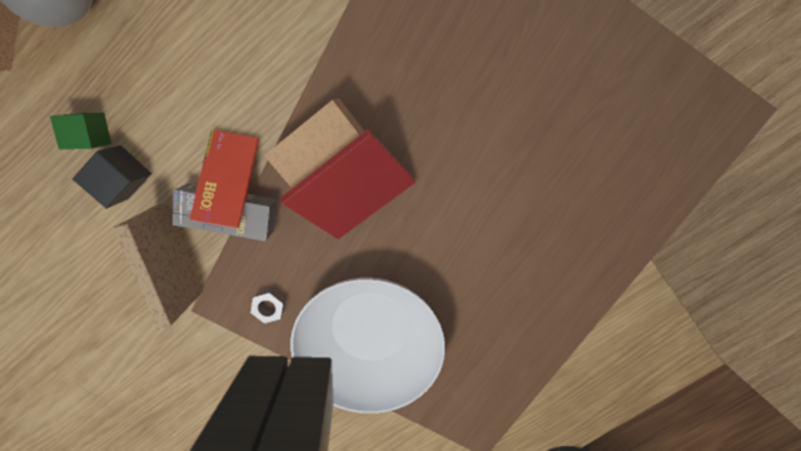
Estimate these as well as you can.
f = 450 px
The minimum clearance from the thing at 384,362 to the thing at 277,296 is 29 millimeters.
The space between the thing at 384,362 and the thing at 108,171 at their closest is 203 millimeters.
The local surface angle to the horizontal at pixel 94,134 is 89°.
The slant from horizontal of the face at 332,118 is 0°.
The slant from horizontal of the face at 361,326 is 0°.
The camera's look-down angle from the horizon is 72°.
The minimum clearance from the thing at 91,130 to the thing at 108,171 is 7 millimeters.
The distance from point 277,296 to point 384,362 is 146 millimeters.
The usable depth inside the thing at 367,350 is 45 millimeters.
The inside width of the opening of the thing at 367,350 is 157 millimeters.
